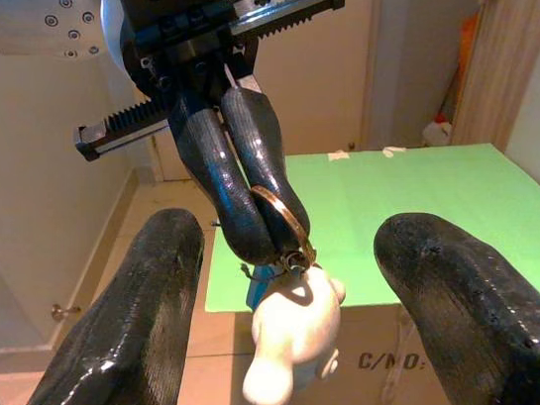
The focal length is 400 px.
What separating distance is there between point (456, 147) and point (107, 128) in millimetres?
881

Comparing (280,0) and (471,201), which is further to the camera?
(471,201)

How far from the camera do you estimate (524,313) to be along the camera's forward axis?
0.061m

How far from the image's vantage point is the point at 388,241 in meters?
0.096

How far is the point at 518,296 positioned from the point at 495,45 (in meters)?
1.204

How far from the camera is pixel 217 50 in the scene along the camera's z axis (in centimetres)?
13.8

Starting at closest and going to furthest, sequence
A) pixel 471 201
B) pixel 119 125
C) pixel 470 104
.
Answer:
pixel 119 125 → pixel 471 201 → pixel 470 104

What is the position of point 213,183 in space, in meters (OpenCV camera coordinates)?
(-0.017, -0.005, 0.116)

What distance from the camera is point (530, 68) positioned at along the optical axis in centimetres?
93.5

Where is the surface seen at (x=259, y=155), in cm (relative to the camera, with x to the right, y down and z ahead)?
(-0.3, -1.4, 11.7)

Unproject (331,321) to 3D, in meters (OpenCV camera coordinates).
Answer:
(0.017, 0.033, 0.109)

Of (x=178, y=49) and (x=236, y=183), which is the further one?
(x=178, y=49)

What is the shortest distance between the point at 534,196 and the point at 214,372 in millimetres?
811

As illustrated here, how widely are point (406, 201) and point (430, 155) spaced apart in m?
0.193

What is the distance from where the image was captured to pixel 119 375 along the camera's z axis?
0.183 ft

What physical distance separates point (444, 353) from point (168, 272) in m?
0.055

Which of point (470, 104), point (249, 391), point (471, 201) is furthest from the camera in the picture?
point (470, 104)

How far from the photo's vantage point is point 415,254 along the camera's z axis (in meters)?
0.084

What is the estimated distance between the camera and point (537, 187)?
766 millimetres

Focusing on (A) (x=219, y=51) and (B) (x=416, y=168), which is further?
(B) (x=416, y=168)

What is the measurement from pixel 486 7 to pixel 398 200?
702mm

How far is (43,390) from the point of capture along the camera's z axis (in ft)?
0.181

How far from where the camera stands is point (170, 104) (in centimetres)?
13.7
